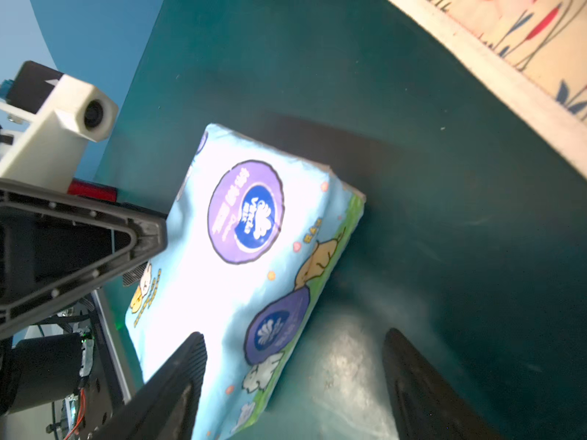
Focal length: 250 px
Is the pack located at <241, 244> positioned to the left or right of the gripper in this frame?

Left

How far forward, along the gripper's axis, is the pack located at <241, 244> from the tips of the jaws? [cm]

3.1 cm

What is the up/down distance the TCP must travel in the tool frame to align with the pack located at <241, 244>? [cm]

2.6 cm up

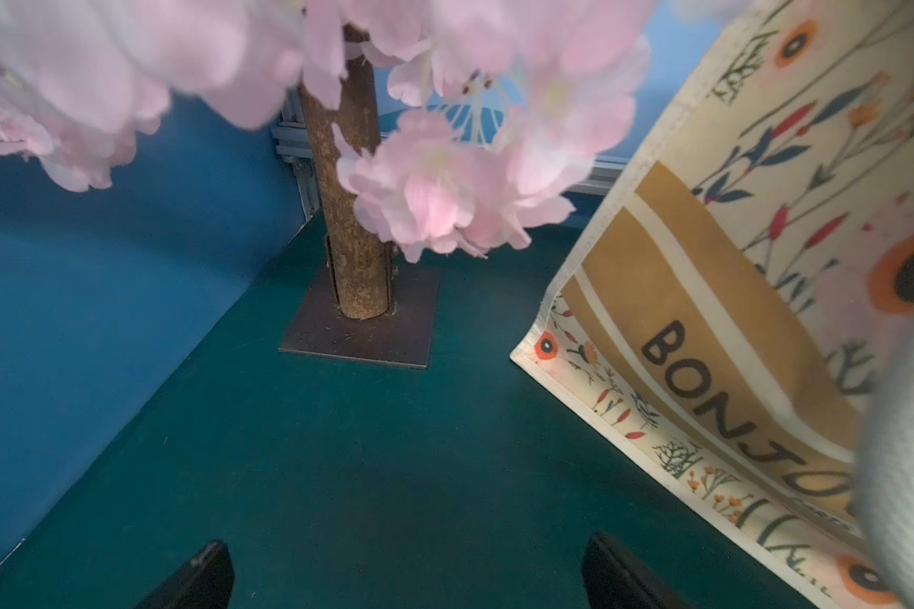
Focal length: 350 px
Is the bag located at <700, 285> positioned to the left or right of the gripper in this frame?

Right

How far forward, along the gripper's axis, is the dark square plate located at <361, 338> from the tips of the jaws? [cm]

22.6 cm

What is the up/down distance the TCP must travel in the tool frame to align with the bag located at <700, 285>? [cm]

2.9 cm up

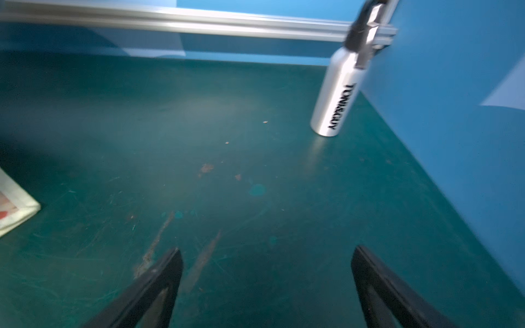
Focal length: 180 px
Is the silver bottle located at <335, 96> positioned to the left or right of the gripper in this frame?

Right

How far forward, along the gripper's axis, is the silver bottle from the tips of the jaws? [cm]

20.6 cm

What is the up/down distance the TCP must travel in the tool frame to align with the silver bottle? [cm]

4.5 cm up

